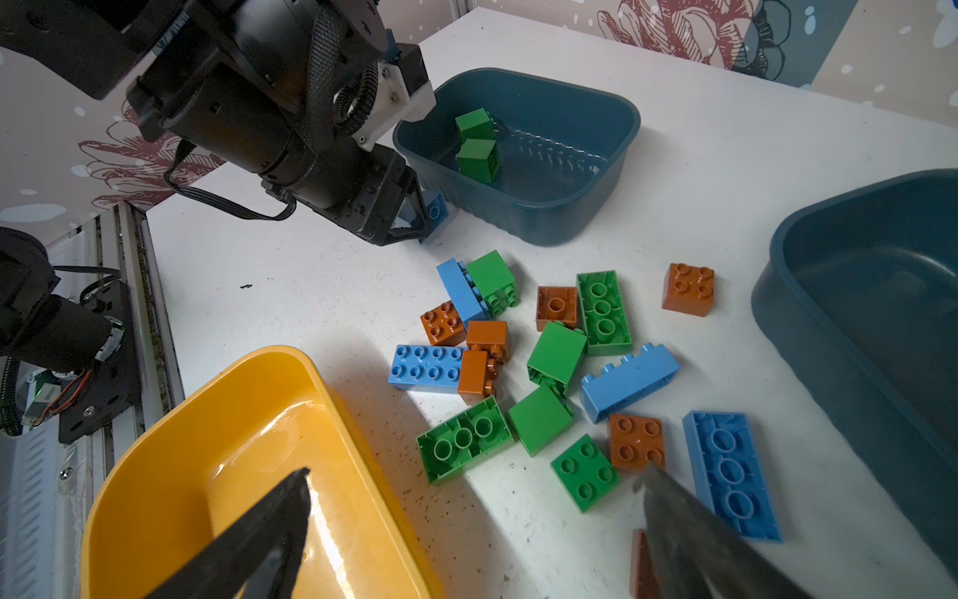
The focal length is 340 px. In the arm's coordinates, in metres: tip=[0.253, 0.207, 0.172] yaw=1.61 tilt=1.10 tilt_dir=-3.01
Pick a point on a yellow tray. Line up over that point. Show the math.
Yellow tray: pixel (155, 440)
Spot straight below the gripper: (521, 523)
Gap right in the image ≈ -0.254 m
Gap up in the image ≈ 0.049 m
Image right, in the arm's axes = (cos(yaw), sin(yaw)) = (cos(1.61), sin(1.61)) = (-0.039, 0.999)
Image up, in the arm's axes = (-sin(yaw), cos(yaw)) = (-0.999, -0.039)
Move = gap right × image right + gap up × image up = -0.254 × (-0.039, 0.999) + 0.049 × (-0.999, -0.039) = (-0.039, -0.256) m
Goal = tip + move = (0.253, 0.207) + (-0.039, -0.256) = (0.214, -0.049) m
Distance to move = √((-0.039)² + (-0.256)²) = 0.259 m
Lined up before the move (within 0.02 m)? 0.259 ≥ 0.02, so no
